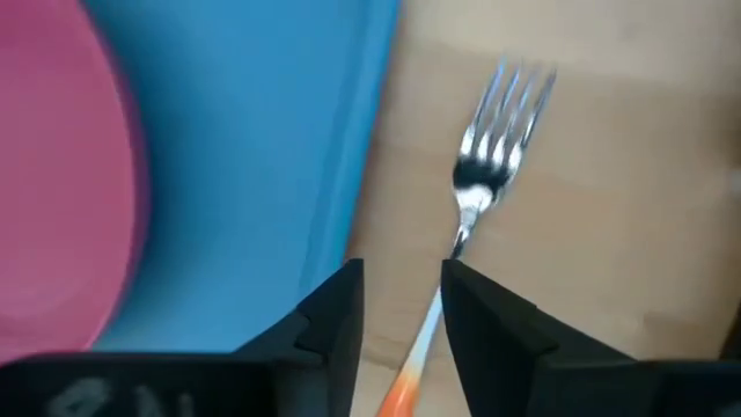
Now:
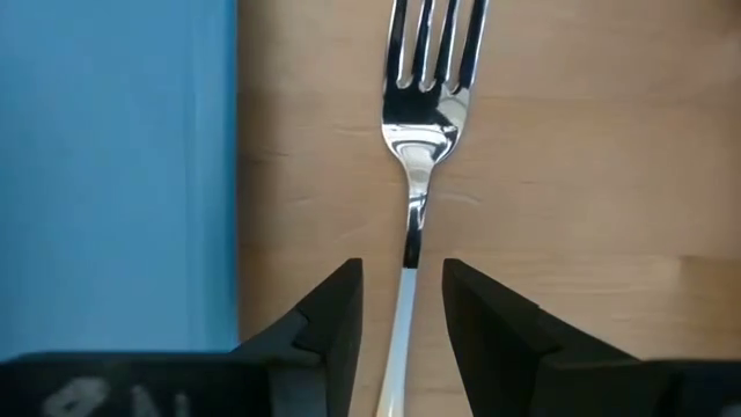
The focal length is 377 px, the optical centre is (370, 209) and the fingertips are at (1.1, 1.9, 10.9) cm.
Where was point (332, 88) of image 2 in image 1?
[424, 145]
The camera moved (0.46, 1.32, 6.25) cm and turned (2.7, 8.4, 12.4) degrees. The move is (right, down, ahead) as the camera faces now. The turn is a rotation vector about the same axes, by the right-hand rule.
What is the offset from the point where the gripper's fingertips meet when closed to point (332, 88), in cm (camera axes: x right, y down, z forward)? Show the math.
Same point in image 1: (424, 145)
Lens distortion: small
Without the rotation = (424, 145) rotated by (-2.7, -8.4, -12.4) degrees = (356, 159)
Parallax in y = 159 - 88 = 71 px
Pixels from centre = 159 - 209 = -50 px
Depth = (focal length * move down - pixels from centre * move ahead) / parallax = (377 * 1.32 - (-50) * 6.25) / 71 = (497.64 - (-312.5)) / 71 = 810.14 / 71 = 11.4 cm
Right of the camera = (x - centre x) * depth / focal length = (332 - 370) * 11.4 / 377 = -1.1 cm
Down from the camera = (y - centre y) * depth / focal length = (88 - 209) * 11.4 / 377 = -3.7 cm
From the fingertips = (right, down, depth) - fingertips = (-1.1, -3.7, 11.4) - (1.1, 1.9, 10.9) = (-2.2, -5.6, 0.5) cm
Would closing now pinch that exact spot? no
